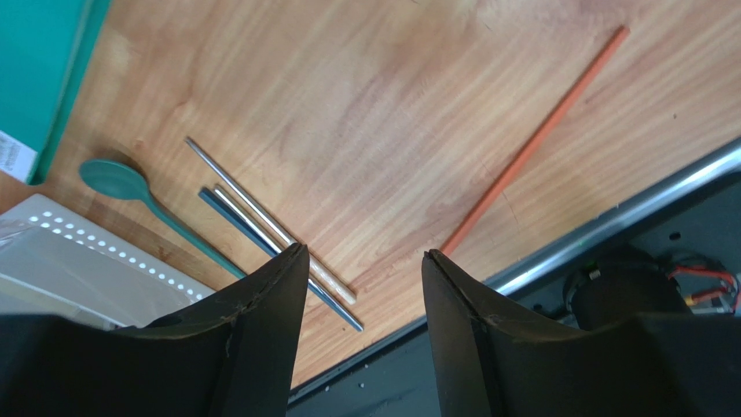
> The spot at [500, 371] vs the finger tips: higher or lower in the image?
Lower.
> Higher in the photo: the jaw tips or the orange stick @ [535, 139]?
The orange stick @ [535, 139].
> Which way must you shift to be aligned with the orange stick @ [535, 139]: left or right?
Right.
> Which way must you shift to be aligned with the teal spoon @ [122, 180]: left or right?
Left.
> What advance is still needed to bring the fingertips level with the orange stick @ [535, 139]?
~8.9 centimeters.
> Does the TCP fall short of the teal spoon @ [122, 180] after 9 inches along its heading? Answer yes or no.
No.
